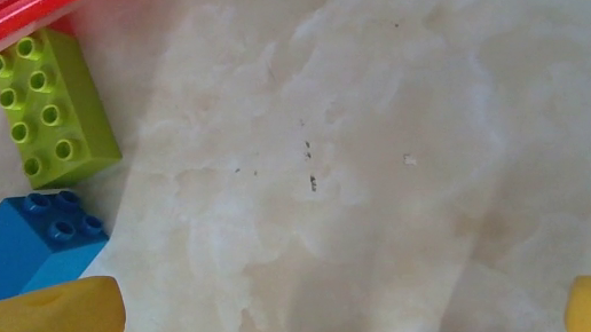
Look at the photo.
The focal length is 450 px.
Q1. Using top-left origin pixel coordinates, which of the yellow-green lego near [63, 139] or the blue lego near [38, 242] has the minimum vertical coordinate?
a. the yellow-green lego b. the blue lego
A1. a

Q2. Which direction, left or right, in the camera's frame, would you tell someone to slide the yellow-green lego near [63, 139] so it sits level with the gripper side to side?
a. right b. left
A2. a

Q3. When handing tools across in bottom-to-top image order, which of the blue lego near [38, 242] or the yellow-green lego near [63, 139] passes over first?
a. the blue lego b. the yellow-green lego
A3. a

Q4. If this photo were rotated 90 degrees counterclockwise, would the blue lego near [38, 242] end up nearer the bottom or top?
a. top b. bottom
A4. b

